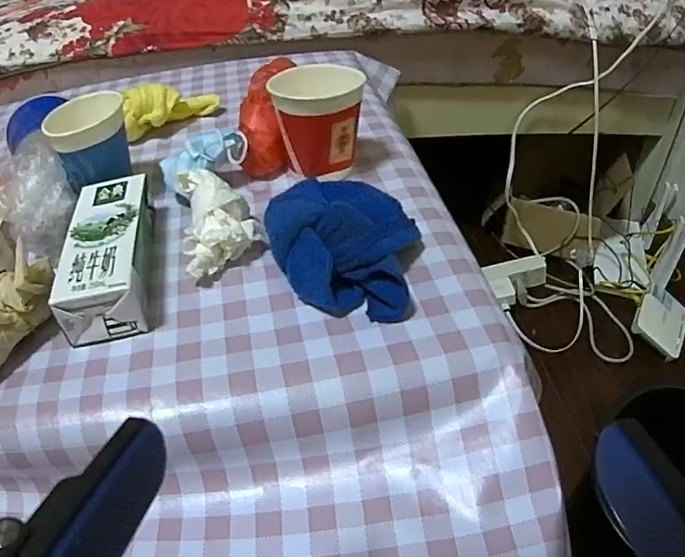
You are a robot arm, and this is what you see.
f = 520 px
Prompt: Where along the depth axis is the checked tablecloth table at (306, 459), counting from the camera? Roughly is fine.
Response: 0.27 meters

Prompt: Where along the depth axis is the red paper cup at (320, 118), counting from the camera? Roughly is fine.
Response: 0.36 meters

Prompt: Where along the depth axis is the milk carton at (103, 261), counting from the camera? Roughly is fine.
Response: 0.28 meters

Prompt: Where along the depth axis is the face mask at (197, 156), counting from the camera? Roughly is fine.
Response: 0.38 meters

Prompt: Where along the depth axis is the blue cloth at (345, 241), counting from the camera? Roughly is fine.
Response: 0.30 meters

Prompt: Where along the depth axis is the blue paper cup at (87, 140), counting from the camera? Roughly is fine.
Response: 0.33 meters

